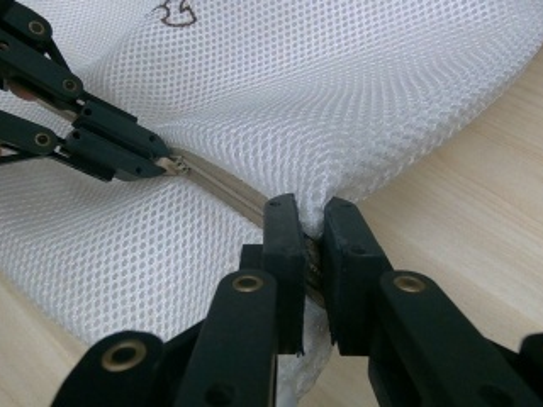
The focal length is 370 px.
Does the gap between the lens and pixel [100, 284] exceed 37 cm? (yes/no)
no
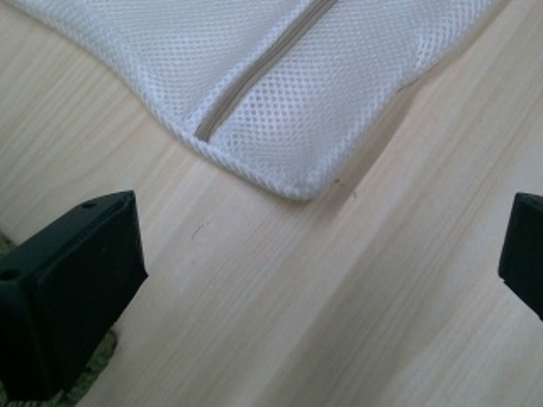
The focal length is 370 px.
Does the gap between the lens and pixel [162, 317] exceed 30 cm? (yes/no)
no
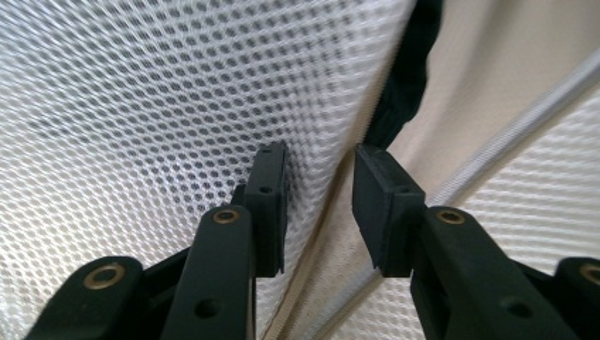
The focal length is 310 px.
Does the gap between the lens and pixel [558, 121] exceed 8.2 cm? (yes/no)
yes
